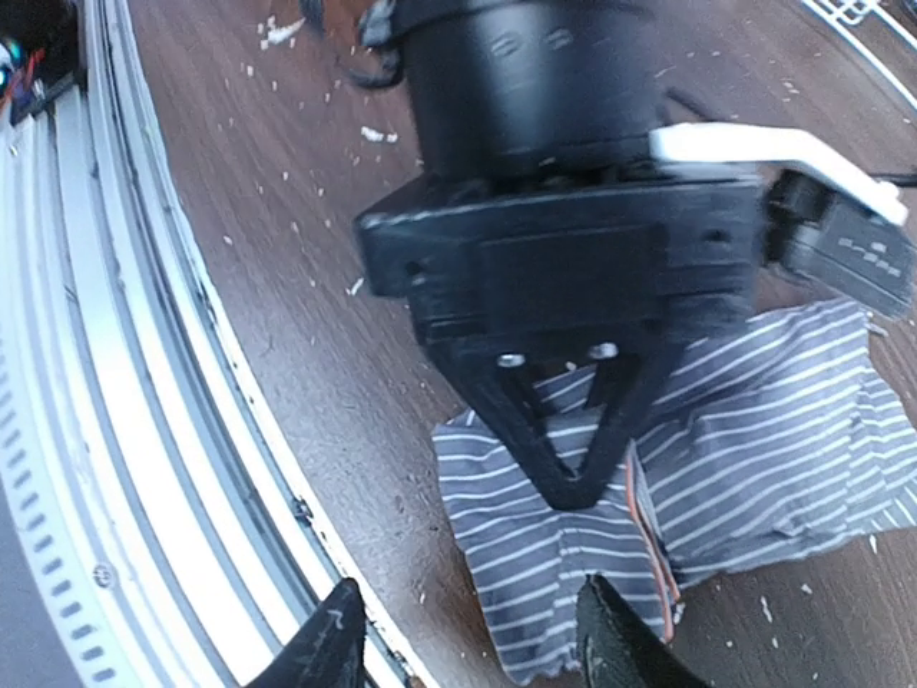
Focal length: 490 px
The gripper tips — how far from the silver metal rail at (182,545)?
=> 5.3 inches
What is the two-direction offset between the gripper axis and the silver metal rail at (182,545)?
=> left: 4.5 inches, down: 2.0 inches
